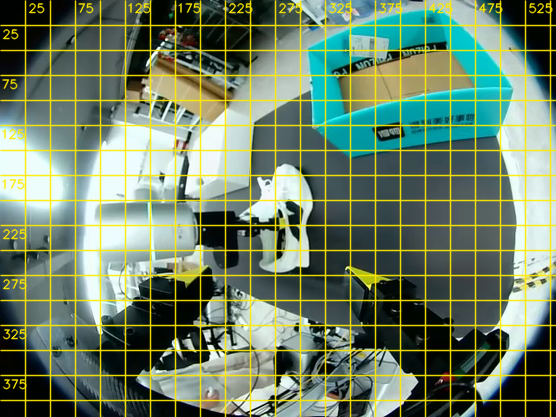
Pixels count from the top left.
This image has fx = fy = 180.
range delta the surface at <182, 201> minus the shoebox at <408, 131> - 135 cm
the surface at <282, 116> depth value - 63 cm
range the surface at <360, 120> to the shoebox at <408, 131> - 10 cm
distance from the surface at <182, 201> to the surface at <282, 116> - 139 cm
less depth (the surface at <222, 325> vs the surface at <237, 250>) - the surface at <237, 250>
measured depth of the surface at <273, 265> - 41 cm
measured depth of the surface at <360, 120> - 26 cm
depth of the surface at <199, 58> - 230 cm
